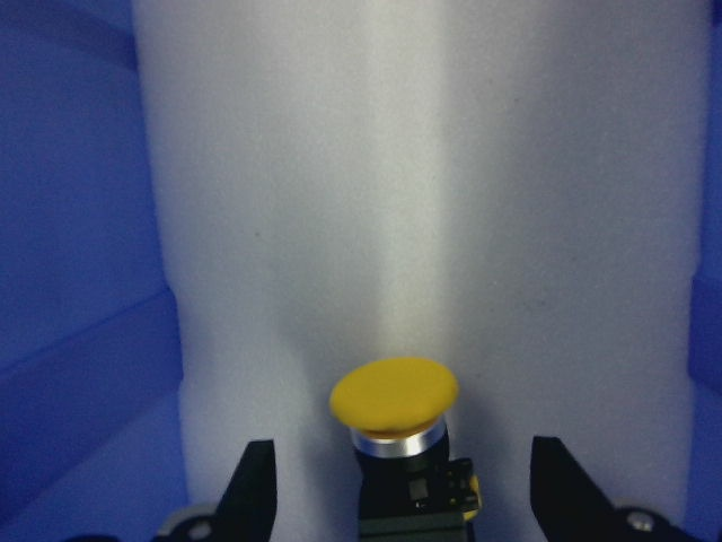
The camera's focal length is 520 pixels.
By my estimate, the point at column 575, row 465 is 13.1cm from the camera.
In camera coordinates, the point at column 38, row 508 has a depth of 11.9cm.
Relative to the camera, the point at column 617, row 229 sits at a depth of 16.2cm.
From the viewpoint of this photo, the point at column 560, row 360 is 17.1cm away.
The distance of the point at column 617, row 229 from the point at column 170, row 417 is about 15.8cm.
The depth at the point at column 310, row 329 is 17.8cm.
The image puts the point at column 520, row 19 at a depth of 15.6cm.
The estimated distance from the point at column 575, row 465 to the point at column 560, row 360 is 4.6cm.
